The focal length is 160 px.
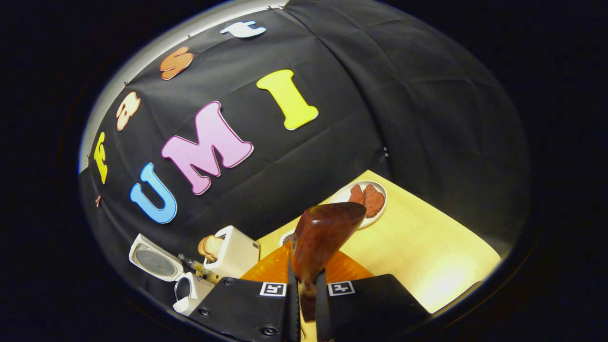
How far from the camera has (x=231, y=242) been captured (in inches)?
16.74

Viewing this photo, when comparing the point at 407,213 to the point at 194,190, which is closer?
the point at 407,213

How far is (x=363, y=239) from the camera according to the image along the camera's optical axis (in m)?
0.350

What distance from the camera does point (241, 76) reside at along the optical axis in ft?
1.613

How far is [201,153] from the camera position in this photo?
534 mm

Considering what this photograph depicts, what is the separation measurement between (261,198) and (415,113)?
83.1cm

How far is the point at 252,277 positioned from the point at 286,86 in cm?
70.5

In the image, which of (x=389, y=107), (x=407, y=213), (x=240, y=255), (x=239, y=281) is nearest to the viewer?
(x=239, y=281)

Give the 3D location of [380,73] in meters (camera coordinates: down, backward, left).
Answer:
(-0.523, -0.481, -0.341)

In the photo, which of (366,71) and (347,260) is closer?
(347,260)

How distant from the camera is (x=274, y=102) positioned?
570 millimetres

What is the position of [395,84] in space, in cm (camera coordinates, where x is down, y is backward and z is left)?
(-45.3, -47.4, -39.7)

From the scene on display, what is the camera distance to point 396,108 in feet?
1.845

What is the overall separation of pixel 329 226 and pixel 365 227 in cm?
38.1

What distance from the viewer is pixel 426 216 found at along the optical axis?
280mm

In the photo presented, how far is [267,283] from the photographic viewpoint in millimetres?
64

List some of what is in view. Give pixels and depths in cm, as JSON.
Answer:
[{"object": "spoon", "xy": [323, 237], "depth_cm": 6.4}]

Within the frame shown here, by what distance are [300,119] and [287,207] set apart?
456mm
